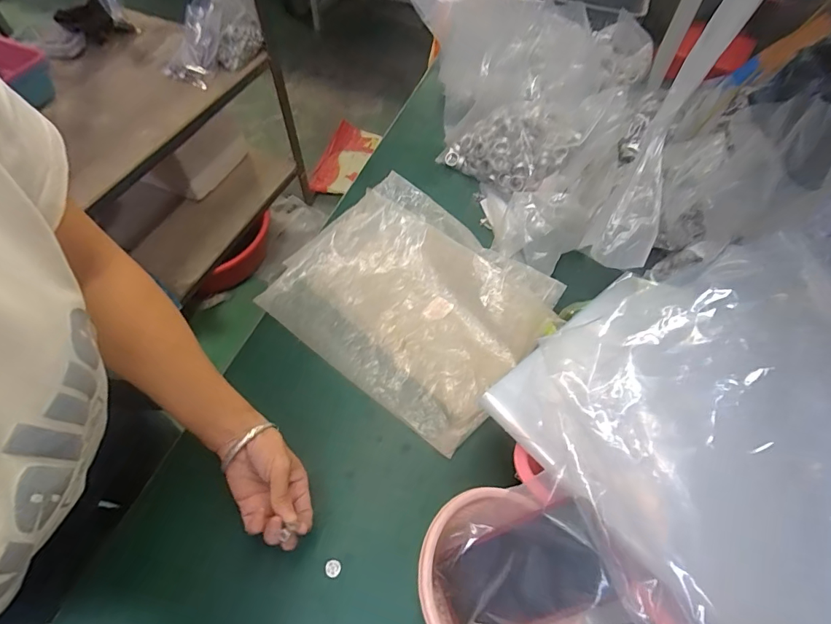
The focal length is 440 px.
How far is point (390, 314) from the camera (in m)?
0.590
